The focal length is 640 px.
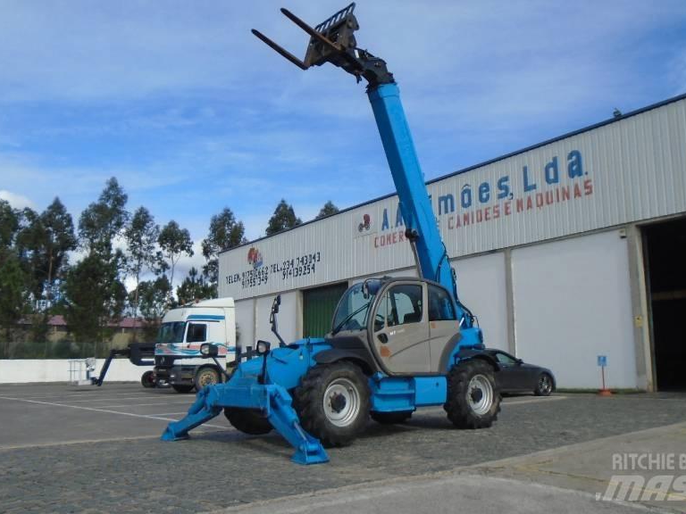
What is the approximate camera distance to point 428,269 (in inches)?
449

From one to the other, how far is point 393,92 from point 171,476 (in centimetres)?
770

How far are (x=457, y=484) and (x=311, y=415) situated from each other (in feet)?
8.39

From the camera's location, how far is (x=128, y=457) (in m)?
7.94

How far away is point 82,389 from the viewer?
2751 cm

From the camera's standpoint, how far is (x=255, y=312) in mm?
36867

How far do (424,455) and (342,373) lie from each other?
1.46 metres

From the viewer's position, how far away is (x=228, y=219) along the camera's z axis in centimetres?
6469

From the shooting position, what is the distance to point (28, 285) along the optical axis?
55.4 metres

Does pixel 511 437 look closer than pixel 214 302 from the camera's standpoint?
Yes

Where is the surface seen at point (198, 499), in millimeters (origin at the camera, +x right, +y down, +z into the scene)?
(-1278, 2147, 5664)

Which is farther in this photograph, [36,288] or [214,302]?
[36,288]

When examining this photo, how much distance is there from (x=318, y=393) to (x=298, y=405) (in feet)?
1.11

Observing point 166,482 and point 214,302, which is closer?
point 166,482

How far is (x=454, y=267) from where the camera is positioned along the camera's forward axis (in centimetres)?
2432

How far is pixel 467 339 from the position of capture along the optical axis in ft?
35.5

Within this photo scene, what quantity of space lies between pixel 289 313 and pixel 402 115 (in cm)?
2274

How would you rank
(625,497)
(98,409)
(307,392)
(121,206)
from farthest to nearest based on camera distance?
(121,206)
(98,409)
(307,392)
(625,497)

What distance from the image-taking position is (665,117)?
58.3ft

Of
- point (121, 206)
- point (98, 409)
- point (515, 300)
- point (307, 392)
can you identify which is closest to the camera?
point (307, 392)

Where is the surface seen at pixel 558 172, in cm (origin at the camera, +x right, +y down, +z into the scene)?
(678, -266, 2047)

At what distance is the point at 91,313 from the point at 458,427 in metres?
40.5

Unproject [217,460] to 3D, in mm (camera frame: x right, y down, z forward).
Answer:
(-1512, 2457, 7709)
